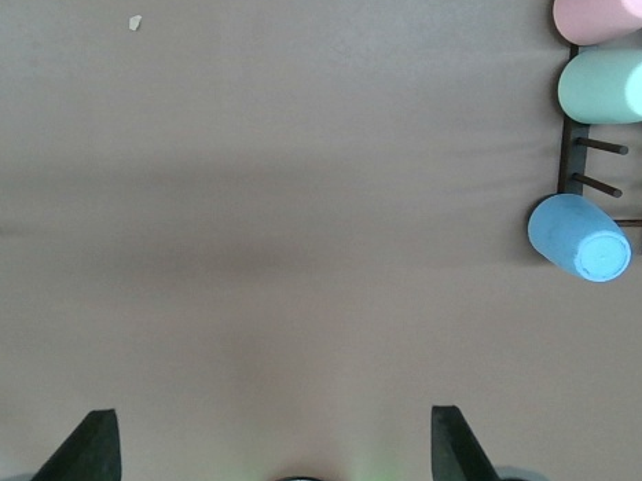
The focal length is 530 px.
Which is nearer in depth, the spot at pixel 176,250 or the spot at pixel 557,228? Return JSON.
Answer: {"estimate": "spot at pixel 557,228"}
how much further back is the spot at pixel 28,403 compared to the spot at pixel 535,188
[cm] Return JSON.
Answer: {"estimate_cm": 10.8}
camera to the spot at pixel 217,76 distance pls
[cm] Return JSON.
Answer: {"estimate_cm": 59.2}
